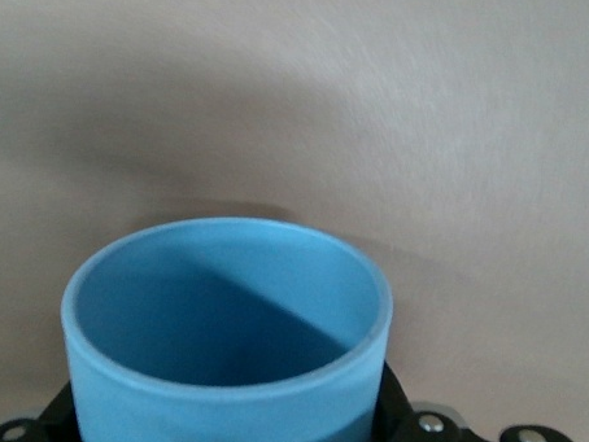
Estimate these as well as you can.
> Tell me whether the surface at x=165, y=22 is closer to the camera than the cup @ x=230, y=398.
No
> Tell me whether the surface at x=474, y=79 is closer to the camera than the surface at x=118, y=285.
No
> Depth estimate for the surface at x=418, y=161, please. [cm]
Roughly 16.4 centimetres
> How far does the surface at x=118, y=285 sit from the cup @ x=230, y=398, in cm?
Roughly 5.5 centimetres
> Checking: how far is the surface at x=173, y=86 from the surface at x=474, y=79, in cm?
Roughly 9.5 centimetres
